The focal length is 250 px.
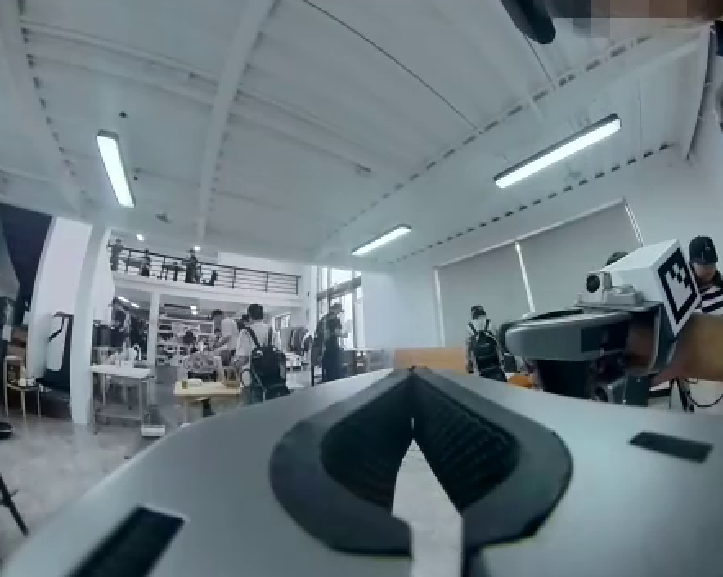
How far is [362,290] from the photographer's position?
603.3 cm

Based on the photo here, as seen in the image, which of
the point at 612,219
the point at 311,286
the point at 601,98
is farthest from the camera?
the point at 311,286

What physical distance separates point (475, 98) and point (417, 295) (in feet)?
12.45

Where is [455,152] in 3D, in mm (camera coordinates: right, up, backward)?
(832, 1215, -1877)

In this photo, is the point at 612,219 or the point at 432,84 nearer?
the point at 432,84

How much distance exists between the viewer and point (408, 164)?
2110mm

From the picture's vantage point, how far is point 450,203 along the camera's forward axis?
2.84 m

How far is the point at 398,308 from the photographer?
5.21m

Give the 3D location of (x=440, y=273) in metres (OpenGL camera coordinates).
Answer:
(1.472, 0.250, -4.428)

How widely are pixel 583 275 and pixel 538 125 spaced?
7.194ft

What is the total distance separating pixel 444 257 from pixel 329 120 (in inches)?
128.87

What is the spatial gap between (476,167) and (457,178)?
0.26 m

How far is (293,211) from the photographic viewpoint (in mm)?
3037

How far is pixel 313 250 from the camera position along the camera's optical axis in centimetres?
448.9

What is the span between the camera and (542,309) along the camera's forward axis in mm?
2970

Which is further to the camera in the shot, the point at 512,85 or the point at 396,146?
the point at 396,146

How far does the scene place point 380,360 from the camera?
16.918ft

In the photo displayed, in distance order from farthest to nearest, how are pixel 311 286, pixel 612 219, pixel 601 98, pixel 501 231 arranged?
1. pixel 311 286
2. pixel 501 231
3. pixel 612 219
4. pixel 601 98

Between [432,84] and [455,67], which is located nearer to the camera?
[455,67]

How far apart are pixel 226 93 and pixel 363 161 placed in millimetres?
1271

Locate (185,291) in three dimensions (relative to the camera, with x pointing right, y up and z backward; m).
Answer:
(-5.400, -0.275, -7.018)

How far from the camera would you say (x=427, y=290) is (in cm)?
458.6

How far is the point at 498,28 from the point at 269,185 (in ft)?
8.02
